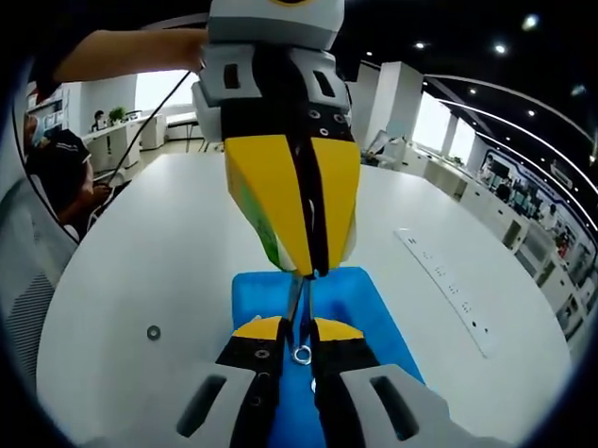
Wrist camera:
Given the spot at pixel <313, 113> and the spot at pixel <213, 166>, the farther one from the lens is the spot at pixel <213, 166>.
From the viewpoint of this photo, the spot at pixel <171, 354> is 0.12 metres away.
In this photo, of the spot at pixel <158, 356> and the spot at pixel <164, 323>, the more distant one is the spot at pixel <164, 323>.
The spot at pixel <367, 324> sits 0.16 metres from the camera.
